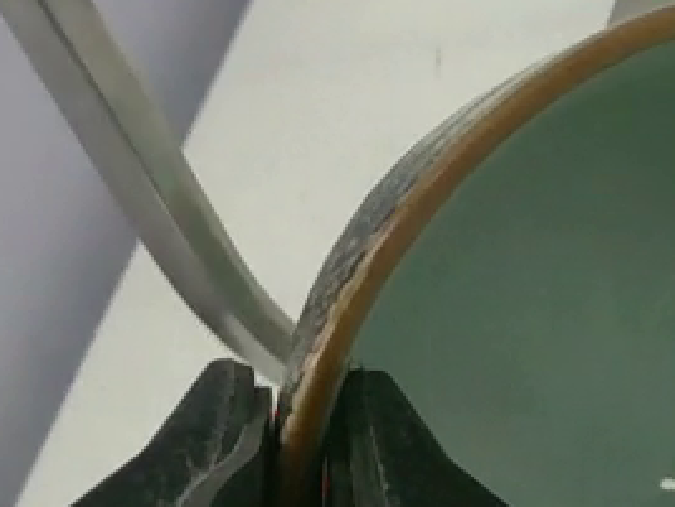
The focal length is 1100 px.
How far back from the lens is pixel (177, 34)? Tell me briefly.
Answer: It's 65.7 cm away.
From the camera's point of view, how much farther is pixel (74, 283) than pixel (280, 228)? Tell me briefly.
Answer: That's about 12.8 cm.
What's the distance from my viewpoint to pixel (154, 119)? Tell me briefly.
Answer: 21.1 cm.
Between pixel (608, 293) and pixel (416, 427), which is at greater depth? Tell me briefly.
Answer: My answer is pixel (608, 293).
